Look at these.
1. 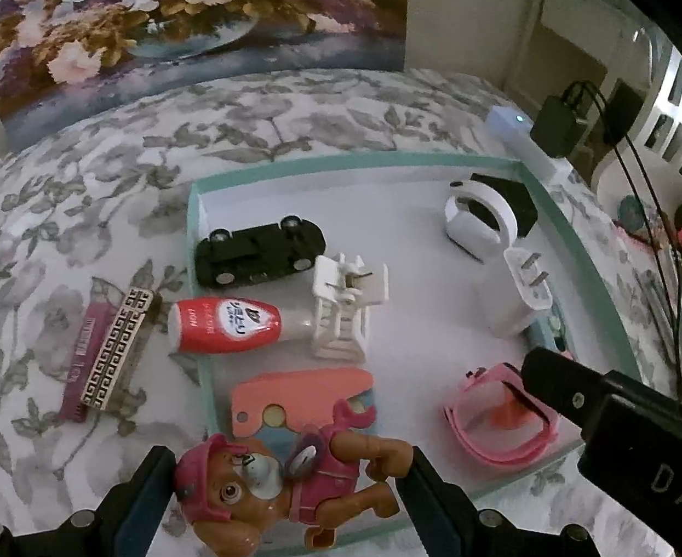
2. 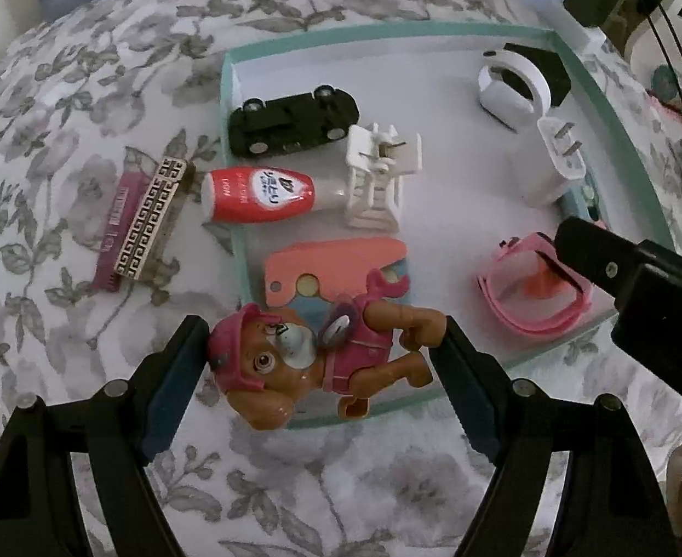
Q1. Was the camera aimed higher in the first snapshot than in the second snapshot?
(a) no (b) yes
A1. (b) yes

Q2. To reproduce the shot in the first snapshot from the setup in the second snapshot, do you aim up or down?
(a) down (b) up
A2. (b) up

